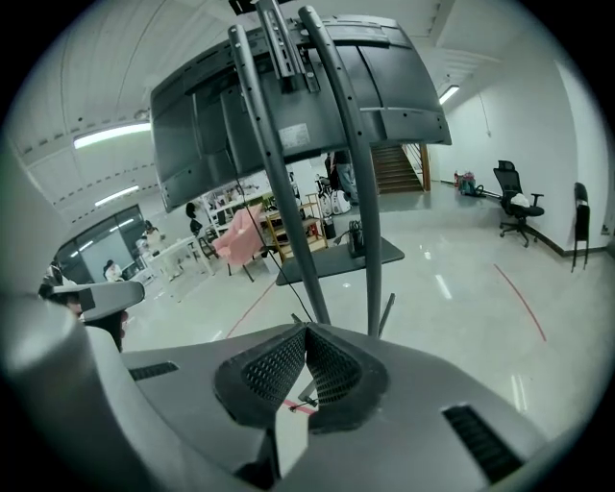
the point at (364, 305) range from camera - 1.052 m
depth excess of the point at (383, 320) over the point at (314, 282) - 0.350 m
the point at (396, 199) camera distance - 2.719 m
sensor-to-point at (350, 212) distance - 2.466 m
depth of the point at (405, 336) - 0.721 m
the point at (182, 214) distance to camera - 4.309 m
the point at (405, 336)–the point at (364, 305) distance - 0.382 m
